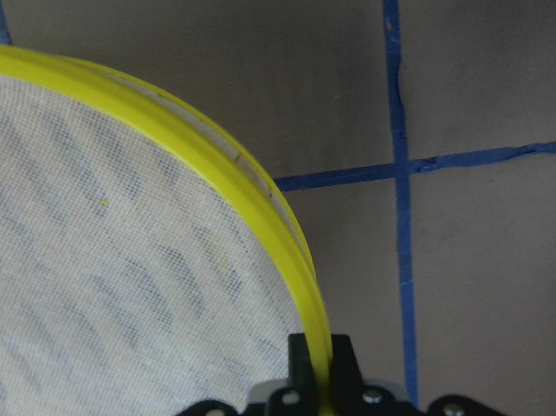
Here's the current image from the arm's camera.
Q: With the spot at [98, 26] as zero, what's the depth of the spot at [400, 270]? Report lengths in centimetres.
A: 4.6 cm.
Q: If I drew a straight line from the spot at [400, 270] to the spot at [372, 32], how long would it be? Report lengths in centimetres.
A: 16.4 cm.
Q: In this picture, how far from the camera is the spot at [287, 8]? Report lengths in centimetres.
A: 26.7 cm.
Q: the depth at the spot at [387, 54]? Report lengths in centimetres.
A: 27.6 cm.
